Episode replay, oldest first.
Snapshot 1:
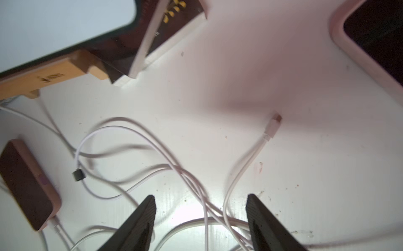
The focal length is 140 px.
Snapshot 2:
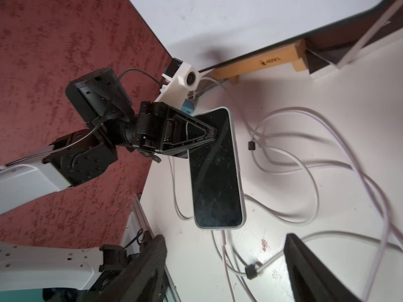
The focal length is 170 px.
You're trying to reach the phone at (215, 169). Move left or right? left
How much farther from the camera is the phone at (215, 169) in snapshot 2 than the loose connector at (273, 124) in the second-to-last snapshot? 6.9 cm
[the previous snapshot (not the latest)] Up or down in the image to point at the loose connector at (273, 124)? up
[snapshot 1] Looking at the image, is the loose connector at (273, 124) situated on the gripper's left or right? right
